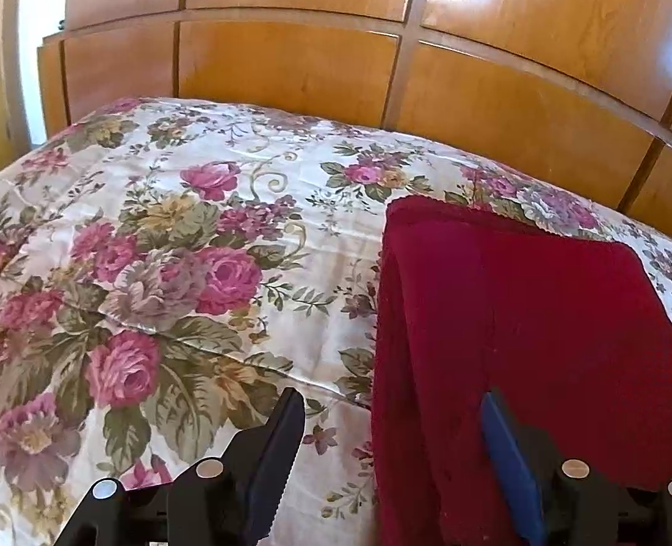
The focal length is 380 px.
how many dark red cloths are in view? There is one dark red cloth.
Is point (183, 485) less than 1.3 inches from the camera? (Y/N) N
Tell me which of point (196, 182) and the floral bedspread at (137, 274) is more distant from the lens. point (196, 182)
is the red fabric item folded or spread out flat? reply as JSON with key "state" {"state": "folded"}
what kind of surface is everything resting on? It's a surface covered with a flower-print fabric.
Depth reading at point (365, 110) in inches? 20.5
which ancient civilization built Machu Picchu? The Inca
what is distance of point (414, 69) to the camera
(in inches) 18.2
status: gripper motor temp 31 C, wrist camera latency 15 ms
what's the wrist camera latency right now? The wrist camera latency is 15 ms.
